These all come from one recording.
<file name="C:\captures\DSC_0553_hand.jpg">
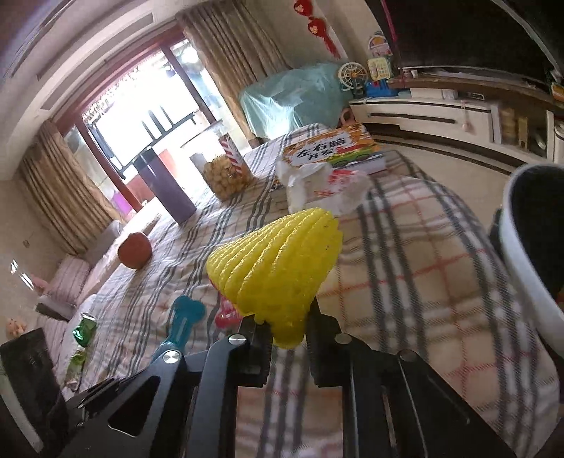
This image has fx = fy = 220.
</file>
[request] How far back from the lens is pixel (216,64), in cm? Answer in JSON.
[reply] {"result_cm": 166.7}
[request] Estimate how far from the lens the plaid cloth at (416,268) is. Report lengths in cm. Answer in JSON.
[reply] {"result_cm": 13.6}
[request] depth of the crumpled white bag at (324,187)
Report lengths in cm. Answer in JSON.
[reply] {"result_cm": 18.2}
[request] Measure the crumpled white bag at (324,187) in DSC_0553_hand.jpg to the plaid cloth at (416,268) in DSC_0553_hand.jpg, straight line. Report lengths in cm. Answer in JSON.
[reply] {"result_cm": 10.1}
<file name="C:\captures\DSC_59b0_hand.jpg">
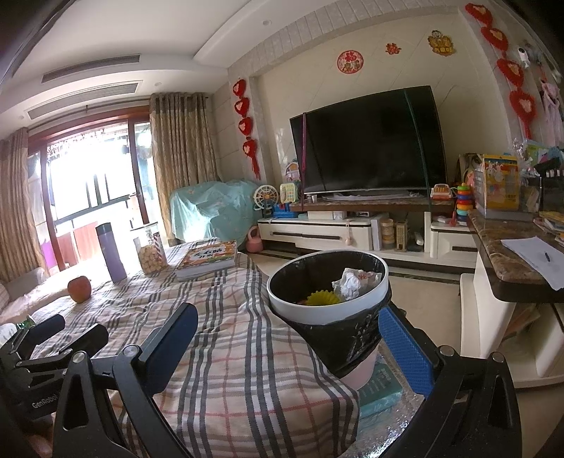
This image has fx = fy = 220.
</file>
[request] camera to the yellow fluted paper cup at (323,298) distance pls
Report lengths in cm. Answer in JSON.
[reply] {"result_cm": 37.6}
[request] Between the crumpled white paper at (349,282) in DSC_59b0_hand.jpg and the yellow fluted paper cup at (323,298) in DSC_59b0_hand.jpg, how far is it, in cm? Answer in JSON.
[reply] {"result_cm": 7.8}
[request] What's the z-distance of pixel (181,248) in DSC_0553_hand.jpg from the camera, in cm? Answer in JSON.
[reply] {"result_cm": 37.7}
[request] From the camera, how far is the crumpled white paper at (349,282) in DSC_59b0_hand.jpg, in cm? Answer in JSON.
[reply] {"result_cm": 31.5}
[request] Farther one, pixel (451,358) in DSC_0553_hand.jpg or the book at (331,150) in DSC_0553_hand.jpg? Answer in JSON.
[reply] {"result": "book at (331,150) in DSC_0553_hand.jpg"}
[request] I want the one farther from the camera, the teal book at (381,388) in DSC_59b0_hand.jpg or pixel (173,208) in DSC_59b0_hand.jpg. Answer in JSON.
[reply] {"result": "pixel (173,208) in DSC_59b0_hand.jpg"}
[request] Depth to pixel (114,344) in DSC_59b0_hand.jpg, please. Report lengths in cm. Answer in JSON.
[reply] {"result_cm": 25.7}
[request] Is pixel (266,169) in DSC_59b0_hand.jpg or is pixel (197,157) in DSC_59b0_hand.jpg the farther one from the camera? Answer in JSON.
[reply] {"result": "pixel (197,157) in DSC_59b0_hand.jpg"}
